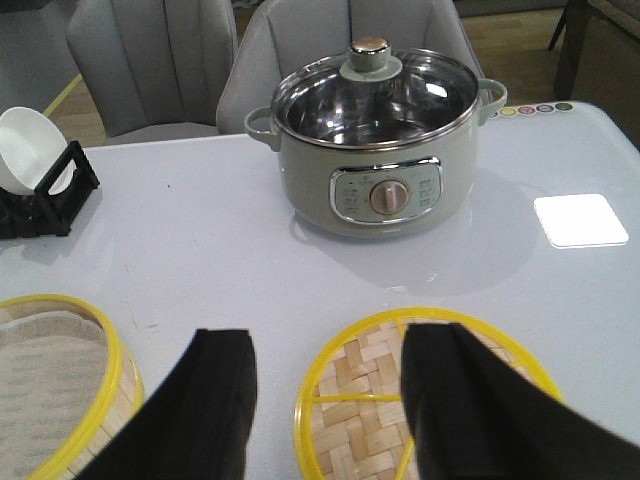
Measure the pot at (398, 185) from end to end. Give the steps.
True size ≈ 25.2 cm
Opposite edges: (273, 97), (472, 178)
Size in pixels = sqrt((472 - 273)^2 + (178 - 97)^2) = 215 px
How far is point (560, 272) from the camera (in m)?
0.53
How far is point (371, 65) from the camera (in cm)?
53.9
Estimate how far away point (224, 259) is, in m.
0.60
